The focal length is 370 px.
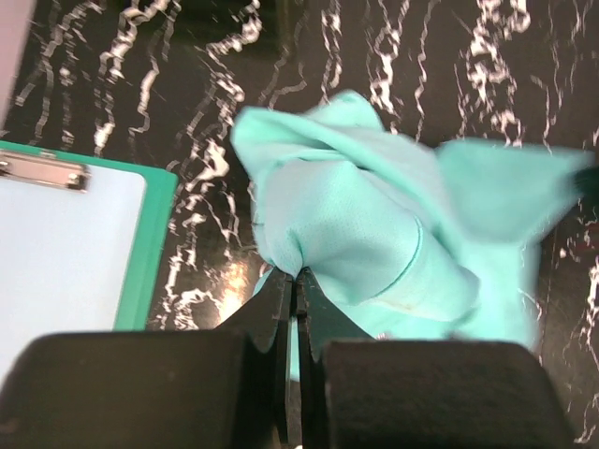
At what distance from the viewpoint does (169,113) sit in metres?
0.383

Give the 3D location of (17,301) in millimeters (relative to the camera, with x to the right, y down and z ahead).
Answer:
(-283, 74, 360)

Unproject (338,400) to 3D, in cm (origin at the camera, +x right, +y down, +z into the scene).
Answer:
(0.3, 1.6, 3.3)

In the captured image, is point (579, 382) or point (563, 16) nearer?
point (579, 382)

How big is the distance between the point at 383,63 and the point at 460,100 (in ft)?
0.292

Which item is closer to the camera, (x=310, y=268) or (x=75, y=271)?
(x=310, y=268)

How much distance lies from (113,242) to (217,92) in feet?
0.620

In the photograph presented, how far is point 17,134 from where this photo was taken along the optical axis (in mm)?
385

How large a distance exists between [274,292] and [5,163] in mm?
404

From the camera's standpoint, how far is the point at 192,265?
36.7 centimetres

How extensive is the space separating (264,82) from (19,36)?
27.7 centimetres

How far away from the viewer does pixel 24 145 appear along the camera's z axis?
15.03 inches

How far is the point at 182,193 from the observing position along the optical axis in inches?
14.74

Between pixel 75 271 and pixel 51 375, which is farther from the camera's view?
pixel 75 271

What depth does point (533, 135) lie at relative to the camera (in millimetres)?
371

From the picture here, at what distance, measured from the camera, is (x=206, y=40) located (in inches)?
15.37

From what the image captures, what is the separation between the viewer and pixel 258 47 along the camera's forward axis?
1.274 ft

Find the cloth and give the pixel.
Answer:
(357,234)
